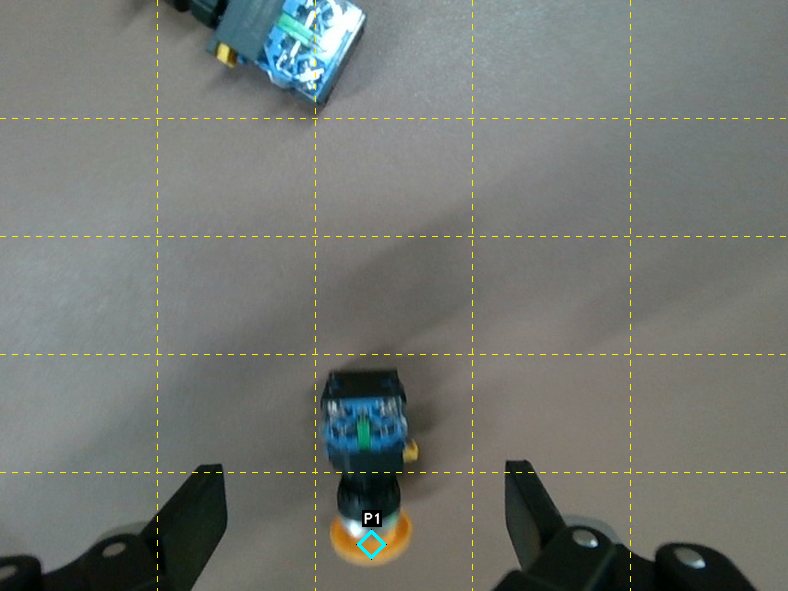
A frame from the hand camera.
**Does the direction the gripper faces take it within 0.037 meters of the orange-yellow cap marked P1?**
no

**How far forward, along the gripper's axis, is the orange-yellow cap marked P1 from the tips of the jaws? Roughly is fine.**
0.04 meters

